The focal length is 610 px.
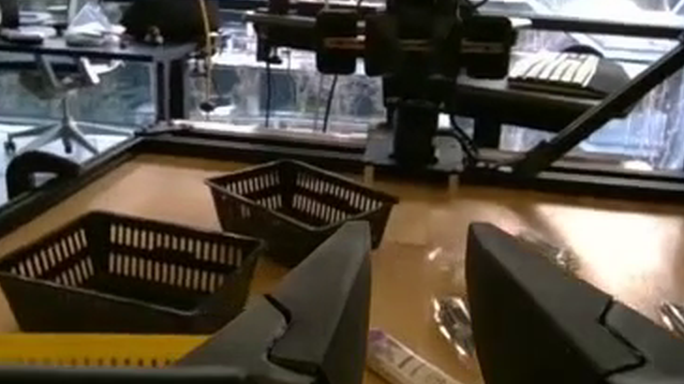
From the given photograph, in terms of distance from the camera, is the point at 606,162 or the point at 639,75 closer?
the point at 639,75

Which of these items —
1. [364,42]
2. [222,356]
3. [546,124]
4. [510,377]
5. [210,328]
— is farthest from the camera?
[546,124]

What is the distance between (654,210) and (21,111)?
3.391 meters

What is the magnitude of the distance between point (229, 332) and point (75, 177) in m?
0.665

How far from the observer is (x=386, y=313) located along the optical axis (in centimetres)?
47.4

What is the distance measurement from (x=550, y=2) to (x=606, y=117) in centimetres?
229.4

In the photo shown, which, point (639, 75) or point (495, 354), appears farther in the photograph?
point (639, 75)

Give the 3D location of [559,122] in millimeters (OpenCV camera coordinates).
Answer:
(347, -111, 953)

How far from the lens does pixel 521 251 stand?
0.092 meters

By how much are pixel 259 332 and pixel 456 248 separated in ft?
1.759

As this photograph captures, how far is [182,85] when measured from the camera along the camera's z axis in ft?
7.642

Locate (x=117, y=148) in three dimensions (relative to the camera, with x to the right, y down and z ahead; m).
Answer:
(-0.285, -0.056, 0.774)

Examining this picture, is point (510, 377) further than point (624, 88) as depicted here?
No

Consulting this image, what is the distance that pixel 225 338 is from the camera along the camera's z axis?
66 mm

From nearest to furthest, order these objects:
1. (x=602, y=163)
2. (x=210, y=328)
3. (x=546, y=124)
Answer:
(x=210, y=328) < (x=602, y=163) < (x=546, y=124)

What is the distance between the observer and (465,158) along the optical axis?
0.782 metres

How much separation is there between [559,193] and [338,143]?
0.992 ft

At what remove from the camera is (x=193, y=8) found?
2.253 m

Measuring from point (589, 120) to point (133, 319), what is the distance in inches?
23.02

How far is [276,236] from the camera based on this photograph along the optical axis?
54.5cm

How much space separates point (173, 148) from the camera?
81.4cm

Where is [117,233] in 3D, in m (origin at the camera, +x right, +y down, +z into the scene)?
(-0.178, 0.032, 0.491)

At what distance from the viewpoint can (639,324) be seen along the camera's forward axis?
69 millimetres
